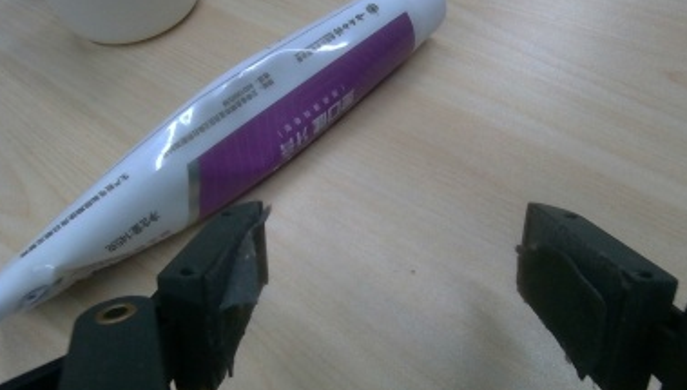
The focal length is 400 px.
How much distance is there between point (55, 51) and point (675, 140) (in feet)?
0.921

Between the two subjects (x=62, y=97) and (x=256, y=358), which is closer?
(x=256, y=358)

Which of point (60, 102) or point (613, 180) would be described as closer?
point (613, 180)

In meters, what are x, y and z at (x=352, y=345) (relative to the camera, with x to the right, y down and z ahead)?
(0.003, 0.046, 0.119)

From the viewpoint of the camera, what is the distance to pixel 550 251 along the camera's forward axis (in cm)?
8.1

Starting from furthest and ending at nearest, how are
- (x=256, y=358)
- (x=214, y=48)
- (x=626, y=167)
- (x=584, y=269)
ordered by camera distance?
(x=214, y=48) > (x=626, y=167) > (x=256, y=358) > (x=584, y=269)

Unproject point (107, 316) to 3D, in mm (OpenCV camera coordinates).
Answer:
(-37, 19, 63)

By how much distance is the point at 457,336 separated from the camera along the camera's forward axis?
0.117 metres

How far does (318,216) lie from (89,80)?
0.135 meters

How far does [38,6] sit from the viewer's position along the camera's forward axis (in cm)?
22.3

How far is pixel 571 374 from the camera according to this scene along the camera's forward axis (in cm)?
10.9

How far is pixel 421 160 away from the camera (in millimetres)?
149

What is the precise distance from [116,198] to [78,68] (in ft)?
0.387

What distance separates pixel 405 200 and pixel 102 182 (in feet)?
0.317

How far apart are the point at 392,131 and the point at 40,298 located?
0.127 m

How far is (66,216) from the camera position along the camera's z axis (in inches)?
4.48

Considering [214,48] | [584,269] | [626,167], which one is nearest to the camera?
[584,269]

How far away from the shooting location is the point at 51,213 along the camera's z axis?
15.3 cm

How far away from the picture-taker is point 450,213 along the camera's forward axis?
13.7 cm

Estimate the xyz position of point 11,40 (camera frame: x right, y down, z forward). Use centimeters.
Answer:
(-17.2, -8.0, 21.0)

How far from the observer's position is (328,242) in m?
0.136
